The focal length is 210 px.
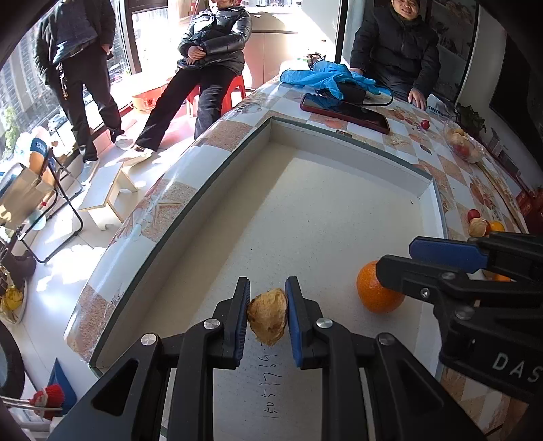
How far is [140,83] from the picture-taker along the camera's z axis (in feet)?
3.84

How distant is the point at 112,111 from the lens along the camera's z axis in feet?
3.11

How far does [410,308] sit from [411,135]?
0.33 metres

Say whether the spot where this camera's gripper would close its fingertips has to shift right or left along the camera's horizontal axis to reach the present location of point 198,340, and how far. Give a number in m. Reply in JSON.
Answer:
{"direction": "left", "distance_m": 0.025}

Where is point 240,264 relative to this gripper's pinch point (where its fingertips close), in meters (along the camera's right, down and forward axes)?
(-0.019, -0.011, 0.022)

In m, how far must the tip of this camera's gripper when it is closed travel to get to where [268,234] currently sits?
0.05

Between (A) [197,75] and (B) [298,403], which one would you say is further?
(A) [197,75]

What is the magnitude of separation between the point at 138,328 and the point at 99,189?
2.977ft

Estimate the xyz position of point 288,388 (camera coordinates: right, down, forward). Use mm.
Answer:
(14, 99, 104)

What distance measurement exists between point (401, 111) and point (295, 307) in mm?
535

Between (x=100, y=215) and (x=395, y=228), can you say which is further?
(x=100, y=215)

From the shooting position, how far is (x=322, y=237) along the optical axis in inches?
6.59

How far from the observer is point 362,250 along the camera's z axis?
16.2cm

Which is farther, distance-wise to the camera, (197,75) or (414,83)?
(197,75)

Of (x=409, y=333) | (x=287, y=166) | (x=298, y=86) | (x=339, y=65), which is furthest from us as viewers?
(x=298, y=86)

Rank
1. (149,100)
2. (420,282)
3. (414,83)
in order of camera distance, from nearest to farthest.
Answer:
(420,282), (414,83), (149,100)

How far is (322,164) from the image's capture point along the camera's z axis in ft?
0.72

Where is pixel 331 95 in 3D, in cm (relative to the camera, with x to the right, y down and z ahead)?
(12.9, -27.4, 34.2)

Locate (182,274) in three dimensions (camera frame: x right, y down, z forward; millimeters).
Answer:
(-63, 32, 145)

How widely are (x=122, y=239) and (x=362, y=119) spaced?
37.2 cm

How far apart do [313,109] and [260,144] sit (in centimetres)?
15.6

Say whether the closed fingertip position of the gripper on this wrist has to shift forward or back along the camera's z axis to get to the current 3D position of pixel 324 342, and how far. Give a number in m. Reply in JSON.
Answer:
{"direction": "back", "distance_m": 0.059}

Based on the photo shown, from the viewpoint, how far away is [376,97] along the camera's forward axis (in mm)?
399

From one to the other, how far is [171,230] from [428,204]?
0.818 ft

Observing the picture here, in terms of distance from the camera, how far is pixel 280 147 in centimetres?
23.4

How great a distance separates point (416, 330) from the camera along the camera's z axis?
0.12 metres

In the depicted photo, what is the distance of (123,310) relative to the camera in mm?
100
